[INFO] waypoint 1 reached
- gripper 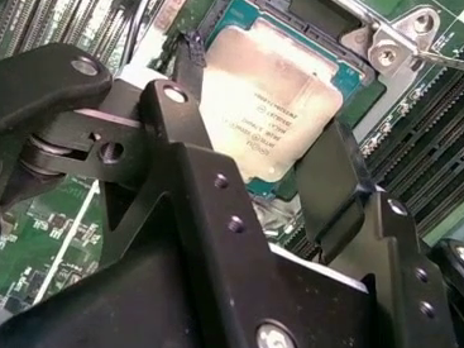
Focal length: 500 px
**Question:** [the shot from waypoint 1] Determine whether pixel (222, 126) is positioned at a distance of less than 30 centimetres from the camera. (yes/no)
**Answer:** yes

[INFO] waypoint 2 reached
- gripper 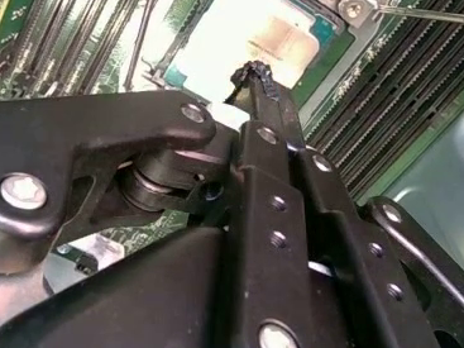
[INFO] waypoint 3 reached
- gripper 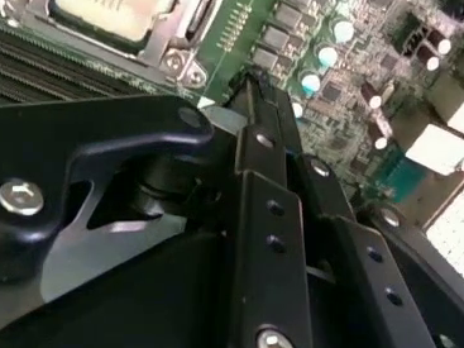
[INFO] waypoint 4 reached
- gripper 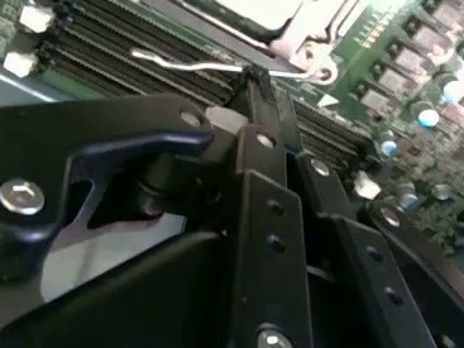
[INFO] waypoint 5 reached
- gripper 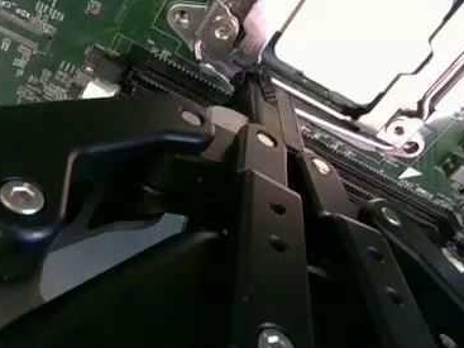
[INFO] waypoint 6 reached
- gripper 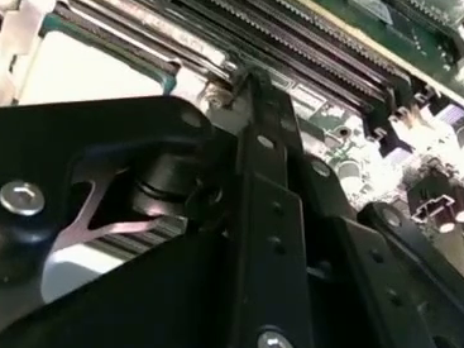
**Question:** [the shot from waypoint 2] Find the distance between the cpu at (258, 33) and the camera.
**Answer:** 18 centimetres

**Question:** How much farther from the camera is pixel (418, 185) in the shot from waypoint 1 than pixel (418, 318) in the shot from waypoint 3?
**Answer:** 9 centimetres

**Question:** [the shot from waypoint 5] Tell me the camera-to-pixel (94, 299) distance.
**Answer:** 7 centimetres

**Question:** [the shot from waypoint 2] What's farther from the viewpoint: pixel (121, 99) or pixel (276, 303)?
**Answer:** pixel (121, 99)

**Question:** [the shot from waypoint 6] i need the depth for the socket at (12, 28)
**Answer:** 14 centimetres

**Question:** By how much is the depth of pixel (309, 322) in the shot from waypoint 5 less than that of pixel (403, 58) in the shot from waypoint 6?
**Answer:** 4 centimetres

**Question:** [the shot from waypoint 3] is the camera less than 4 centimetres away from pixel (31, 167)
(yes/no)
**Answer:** no

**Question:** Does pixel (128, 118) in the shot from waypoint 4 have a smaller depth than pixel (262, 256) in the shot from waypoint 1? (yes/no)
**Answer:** no

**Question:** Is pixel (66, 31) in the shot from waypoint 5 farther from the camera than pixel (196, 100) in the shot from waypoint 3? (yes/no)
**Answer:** no

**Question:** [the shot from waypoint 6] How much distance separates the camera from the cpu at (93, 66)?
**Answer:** 15 centimetres

